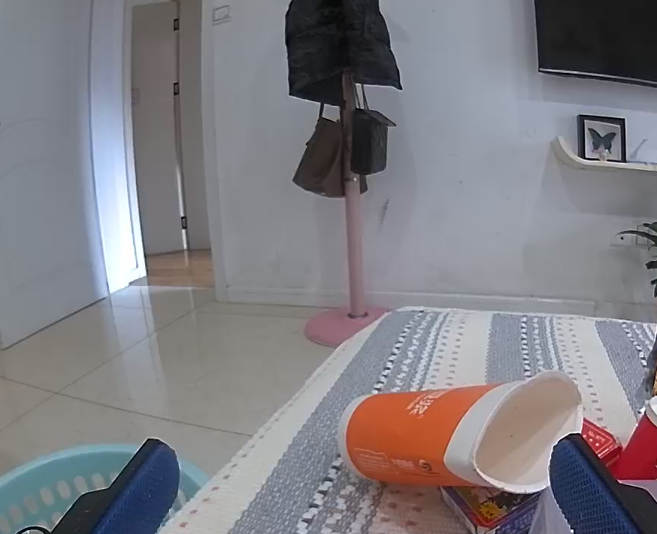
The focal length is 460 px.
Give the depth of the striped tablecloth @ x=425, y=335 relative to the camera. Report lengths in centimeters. ~46.2 cm
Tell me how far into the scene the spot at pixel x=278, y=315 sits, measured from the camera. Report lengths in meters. ~1.843 m
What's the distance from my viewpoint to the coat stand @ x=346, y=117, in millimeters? ~1422 mm
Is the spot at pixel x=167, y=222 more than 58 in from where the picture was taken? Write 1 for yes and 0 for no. 1
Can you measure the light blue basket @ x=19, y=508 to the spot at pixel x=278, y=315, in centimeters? ~150.8 cm
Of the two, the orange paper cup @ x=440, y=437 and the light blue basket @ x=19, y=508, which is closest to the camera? the orange paper cup
